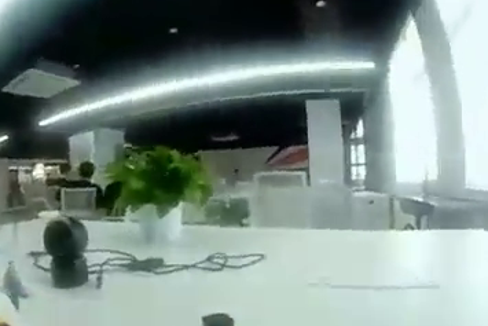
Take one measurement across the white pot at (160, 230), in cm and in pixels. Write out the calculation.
Physical span ≈ 14.0 cm
Opposite edges: (139, 224), (182, 222)
Span in pixels = √((182 - 139)² + (224 - 222)²) = 43 px
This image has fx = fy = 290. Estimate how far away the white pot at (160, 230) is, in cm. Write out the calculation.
Depth = focal length · physical span / span in pixels = 290 · 14.0 / 43 = 94.4 cm
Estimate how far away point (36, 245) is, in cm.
87.8
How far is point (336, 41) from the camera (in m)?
2.779
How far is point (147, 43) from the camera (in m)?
2.850
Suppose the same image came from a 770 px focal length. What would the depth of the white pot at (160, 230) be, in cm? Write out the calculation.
Depth = focal length · physical span / span in pixels = 770 · 14.0 / 43 = 250.7 cm
